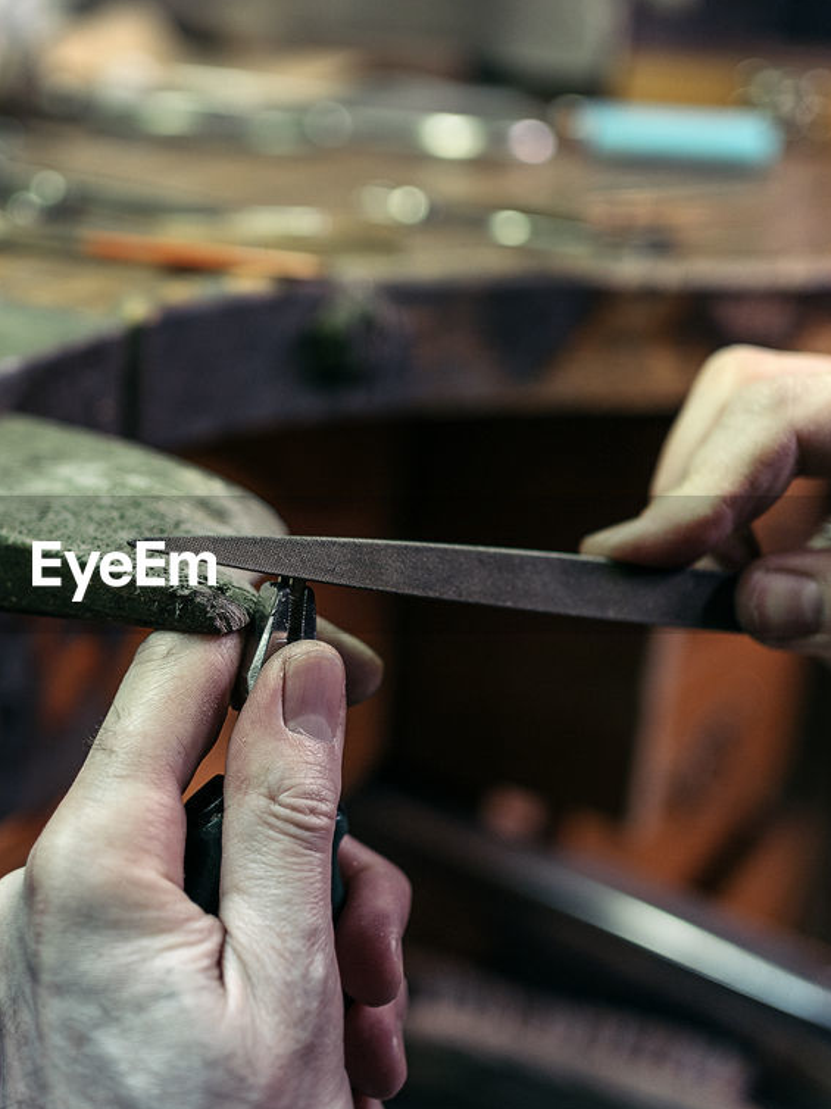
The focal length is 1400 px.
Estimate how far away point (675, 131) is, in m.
1.453
